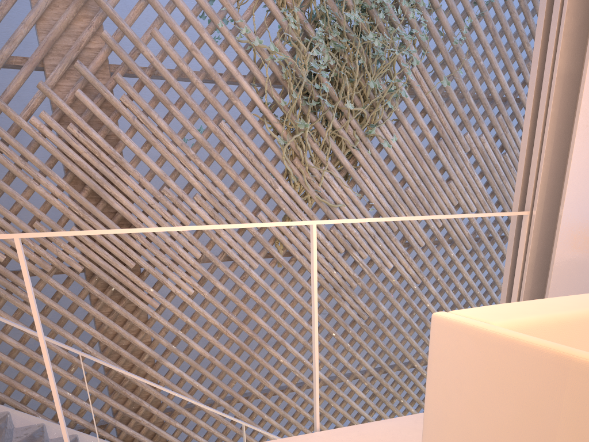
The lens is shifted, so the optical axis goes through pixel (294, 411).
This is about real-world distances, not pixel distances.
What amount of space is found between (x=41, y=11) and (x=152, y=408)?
1.65 meters

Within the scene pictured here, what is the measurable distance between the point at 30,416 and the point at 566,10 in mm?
2307

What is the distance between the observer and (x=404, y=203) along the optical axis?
2.67 metres

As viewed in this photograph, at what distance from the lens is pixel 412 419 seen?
1225mm

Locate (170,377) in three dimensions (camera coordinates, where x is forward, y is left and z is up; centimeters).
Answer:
(248, 65, 18)

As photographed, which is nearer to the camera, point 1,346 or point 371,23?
point 371,23

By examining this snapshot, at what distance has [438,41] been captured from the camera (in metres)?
2.43

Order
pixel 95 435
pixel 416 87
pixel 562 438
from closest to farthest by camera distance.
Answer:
pixel 562 438 → pixel 416 87 → pixel 95 435

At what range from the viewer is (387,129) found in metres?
2.48

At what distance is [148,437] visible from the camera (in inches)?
101

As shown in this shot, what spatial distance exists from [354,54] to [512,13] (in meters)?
1.02

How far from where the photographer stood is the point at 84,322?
2172 millimetres

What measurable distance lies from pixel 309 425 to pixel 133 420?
2313mm

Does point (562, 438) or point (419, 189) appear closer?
point (562, 438)

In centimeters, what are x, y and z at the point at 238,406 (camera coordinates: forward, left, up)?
(425, 50, 5)

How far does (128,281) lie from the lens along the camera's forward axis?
2184 mm

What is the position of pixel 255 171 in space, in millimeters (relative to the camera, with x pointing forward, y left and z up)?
(2258, 188, 1145)

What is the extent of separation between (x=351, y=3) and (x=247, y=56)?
1.92 feet

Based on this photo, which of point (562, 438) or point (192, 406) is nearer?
point (562, 438)

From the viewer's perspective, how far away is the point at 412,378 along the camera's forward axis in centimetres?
313

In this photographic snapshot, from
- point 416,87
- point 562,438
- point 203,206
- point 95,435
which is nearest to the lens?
point 562,438

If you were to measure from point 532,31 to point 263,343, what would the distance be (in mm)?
2318

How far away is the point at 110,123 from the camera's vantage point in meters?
1.95
